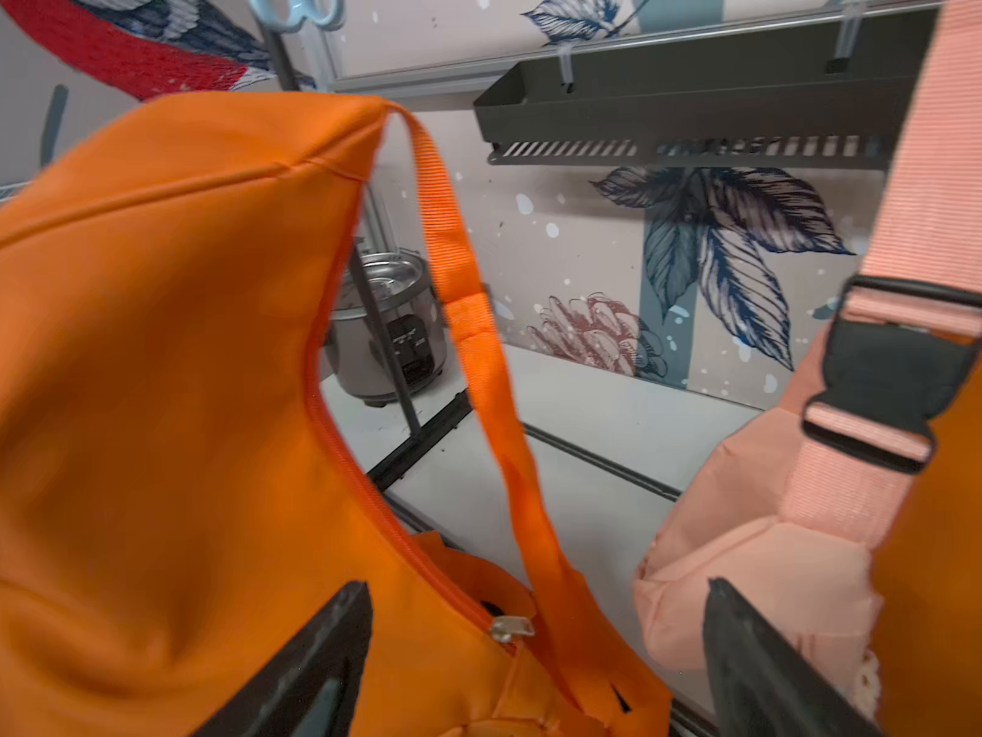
tool tip to the bag at column 82, row 625 along axis: 0.8 inches
wrist-cam end effector alignment to the bag at column 82, row 625: left: 5.9 inches, down: 1.7 inches
